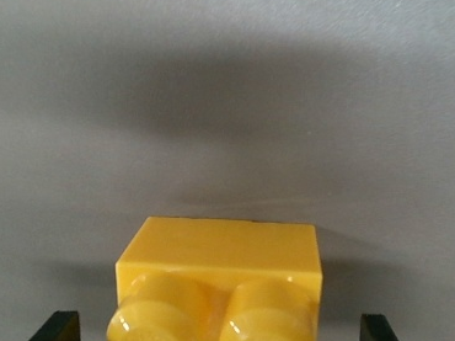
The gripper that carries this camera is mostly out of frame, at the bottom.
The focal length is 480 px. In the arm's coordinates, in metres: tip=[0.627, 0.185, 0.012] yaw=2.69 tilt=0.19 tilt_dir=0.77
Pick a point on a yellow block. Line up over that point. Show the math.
Yellow block: at (228, 287)
Where the gripper would land: (222, 324)
Error right in the image ≈ 0.003 m
Error up in the image ≈ 0.021 m
Image right, in the arm's axes = (cos(yaw), sin(yaw)) = (cos(2.69), sin(2.69)) = (-0.900, 0.436)
Image up, in the arm's axes = (-sin(yaw), cos(yaw)) = (-0.436, -0.900)
Move = error right * image right + error up * image up = 0.003 * (-0.900, 0.436) + 0.021 * (-0.436, -0.900) = (-0.012, -0.018) m
Target = tip + move = (0.627, 0.185) + (-0.012, -0.018) = (0.615, 0.167) m
Length of the move = sqrt((-0.012)^2 + (-0.018)^2) = 0.022 m
Lined up before the move (within 0.02 m)? 0.022 >= 0.02, so no
